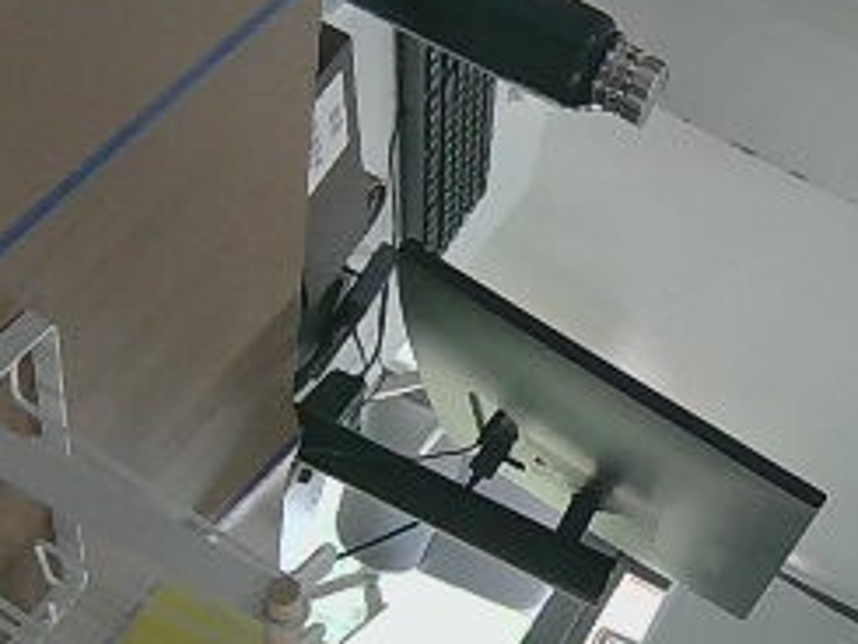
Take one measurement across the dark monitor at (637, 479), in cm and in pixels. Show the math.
Physical size ≈ 31.3 cm
Edge pixels: (411, 341), (778, 565)
Apparent size = √((778 − 411)² + (565 − 341)²) = 430 px
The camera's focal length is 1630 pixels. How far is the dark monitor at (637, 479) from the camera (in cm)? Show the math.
Depth = focal length × physical size ÷ apparent size = 1630 × 31.3 ÷ 430 = 118.6 cm
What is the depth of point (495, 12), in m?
1.06
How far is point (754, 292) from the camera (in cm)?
263.6
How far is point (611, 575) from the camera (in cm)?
126.5
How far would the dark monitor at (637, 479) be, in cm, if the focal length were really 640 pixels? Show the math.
Depth = focal length × physical size ÷ apparent size = 640 × 31.3 ÷ 430 = 46.6 cm
